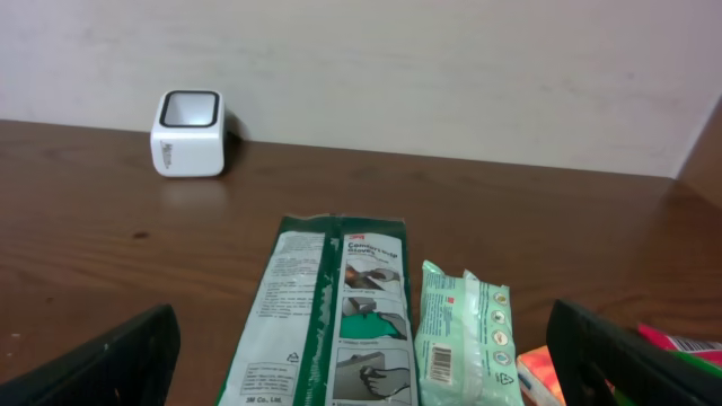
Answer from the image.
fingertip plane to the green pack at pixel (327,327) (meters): 0.14
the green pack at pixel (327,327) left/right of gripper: left
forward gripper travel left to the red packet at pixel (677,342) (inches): 6
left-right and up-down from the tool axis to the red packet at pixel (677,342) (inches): right: 10, down: 6
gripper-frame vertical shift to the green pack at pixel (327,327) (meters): down: 0.13
